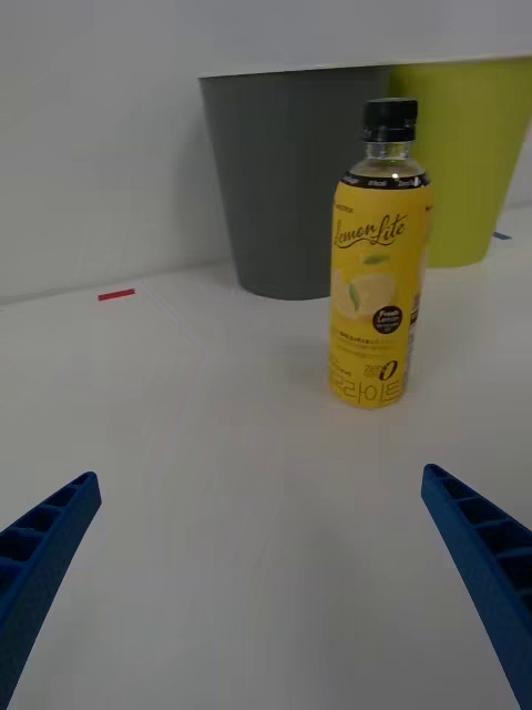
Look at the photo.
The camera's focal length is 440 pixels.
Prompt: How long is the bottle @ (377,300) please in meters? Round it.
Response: About 0.21 m

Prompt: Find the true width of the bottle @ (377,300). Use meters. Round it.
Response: About 0.06 m

